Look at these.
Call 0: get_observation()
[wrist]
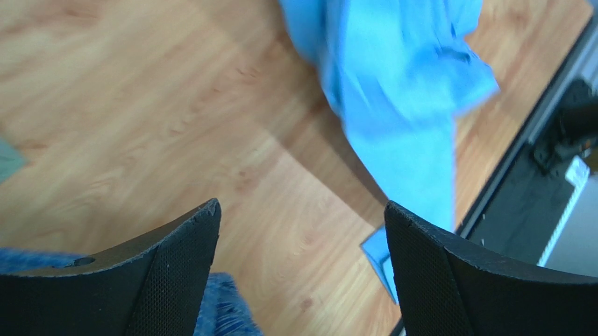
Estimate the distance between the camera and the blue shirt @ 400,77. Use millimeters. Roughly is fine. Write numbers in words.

three hundred forty-five millimetres

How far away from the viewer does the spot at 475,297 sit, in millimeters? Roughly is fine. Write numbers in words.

seventy millimetres

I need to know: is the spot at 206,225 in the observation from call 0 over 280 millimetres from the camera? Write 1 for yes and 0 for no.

0

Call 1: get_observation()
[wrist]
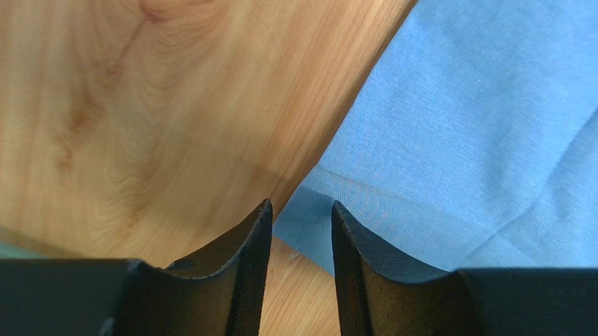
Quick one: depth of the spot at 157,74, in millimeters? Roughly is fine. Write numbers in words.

one hundred thirty-two millimetres

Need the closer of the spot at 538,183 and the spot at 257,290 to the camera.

the spot at 257,290

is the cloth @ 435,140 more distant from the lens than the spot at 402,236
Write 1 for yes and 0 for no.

0

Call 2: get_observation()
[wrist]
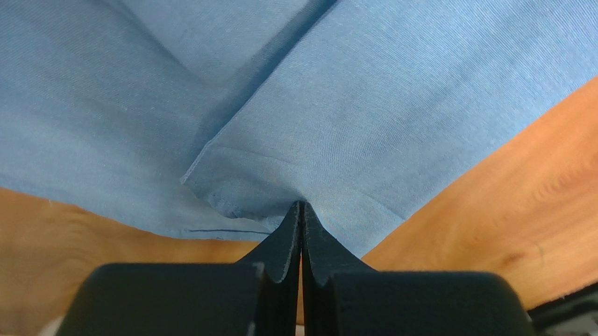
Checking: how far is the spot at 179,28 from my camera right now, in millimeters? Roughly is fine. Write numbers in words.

eighty-nine millimetres

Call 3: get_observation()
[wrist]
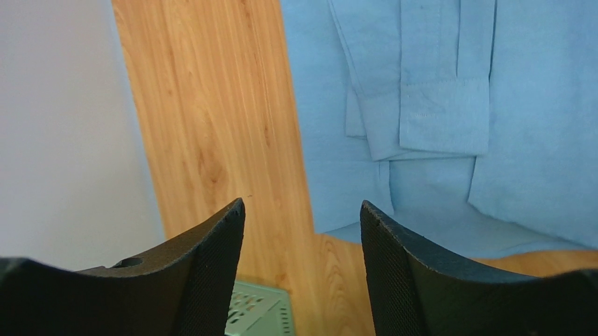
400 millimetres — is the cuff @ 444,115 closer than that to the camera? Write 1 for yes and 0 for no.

1

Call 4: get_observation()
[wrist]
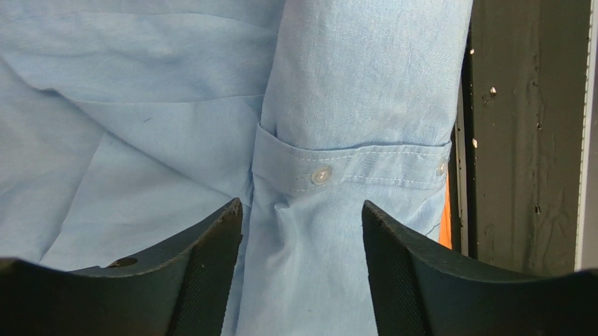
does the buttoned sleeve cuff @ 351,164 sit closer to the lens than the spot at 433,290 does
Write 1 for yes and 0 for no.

0

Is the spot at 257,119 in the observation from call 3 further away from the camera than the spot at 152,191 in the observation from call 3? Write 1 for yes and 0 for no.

0

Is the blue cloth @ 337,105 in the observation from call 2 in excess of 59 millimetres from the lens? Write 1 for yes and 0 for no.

1

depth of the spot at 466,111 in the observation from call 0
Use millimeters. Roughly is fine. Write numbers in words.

four hundred seventy-one millimetres

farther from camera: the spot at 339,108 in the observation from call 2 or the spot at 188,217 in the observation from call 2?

the spot at 188,217 in the observation from call 2

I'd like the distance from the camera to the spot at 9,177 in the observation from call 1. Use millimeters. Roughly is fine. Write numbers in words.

one hundred fifty millimetres

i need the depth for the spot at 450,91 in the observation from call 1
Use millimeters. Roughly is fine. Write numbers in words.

one hundred thirty-seven millimetres

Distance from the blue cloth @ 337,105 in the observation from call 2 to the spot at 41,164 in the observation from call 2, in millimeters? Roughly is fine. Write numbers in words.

one hundred twenty millimetres

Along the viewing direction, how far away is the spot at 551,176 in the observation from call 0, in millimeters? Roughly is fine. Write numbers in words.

four hundred ninety millimetres

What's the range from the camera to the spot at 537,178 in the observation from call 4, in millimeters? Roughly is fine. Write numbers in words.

two hundred seventy-two millimetres

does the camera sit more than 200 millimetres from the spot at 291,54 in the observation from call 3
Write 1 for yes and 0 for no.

1

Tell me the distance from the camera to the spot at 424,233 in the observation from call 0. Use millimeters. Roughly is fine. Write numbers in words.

one hundred one millimetres

